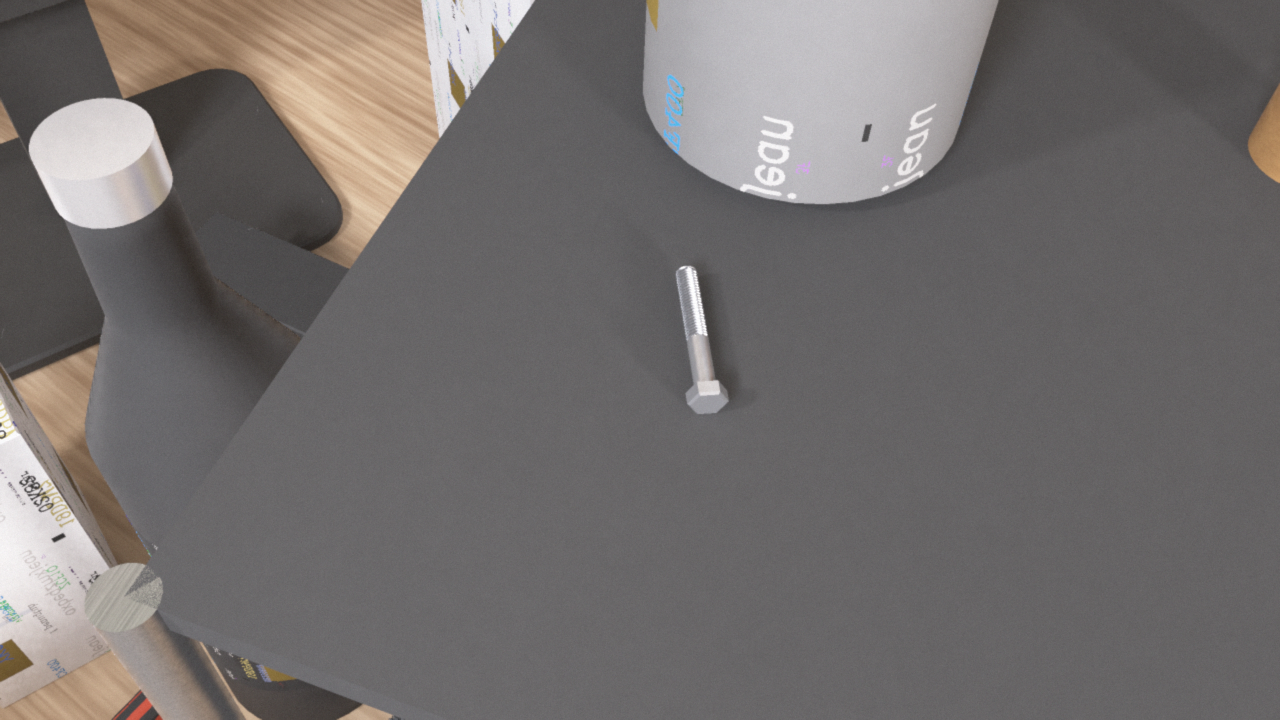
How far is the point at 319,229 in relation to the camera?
68.4cm

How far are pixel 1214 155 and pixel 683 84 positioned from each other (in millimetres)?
144

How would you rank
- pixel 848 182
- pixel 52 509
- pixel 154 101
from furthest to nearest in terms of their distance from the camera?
pixel 154 101, pixel 52 509, pixel 848 182

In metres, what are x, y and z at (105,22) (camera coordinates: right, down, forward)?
(-0.352, -0.222, 0.804)

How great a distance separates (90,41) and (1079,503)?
1.828 ft

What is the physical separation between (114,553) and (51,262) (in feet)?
0.612

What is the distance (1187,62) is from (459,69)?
38.0cm

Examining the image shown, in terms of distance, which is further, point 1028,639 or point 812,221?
point 812,221

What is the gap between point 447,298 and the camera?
281 millimetres

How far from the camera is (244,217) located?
2.256 ft

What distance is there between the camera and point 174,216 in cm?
32.5

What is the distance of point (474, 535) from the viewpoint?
0.244 meters

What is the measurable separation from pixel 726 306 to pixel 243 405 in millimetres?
165

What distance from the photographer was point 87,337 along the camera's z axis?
2.082 ft

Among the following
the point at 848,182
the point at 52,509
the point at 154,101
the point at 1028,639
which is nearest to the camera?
the point at 1028,639

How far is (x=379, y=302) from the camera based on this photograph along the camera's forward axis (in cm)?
27.9

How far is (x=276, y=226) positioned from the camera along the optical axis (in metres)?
0.684

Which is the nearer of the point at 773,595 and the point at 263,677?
the point at 773,595

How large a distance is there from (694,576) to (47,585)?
35.1cm

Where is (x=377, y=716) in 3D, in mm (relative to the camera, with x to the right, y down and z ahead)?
(-113, 154, 526)

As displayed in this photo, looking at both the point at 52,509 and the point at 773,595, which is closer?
the point at 773,595

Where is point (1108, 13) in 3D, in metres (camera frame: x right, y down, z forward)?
(0.136, -0.100, 0.354)

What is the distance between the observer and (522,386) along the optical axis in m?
0.266
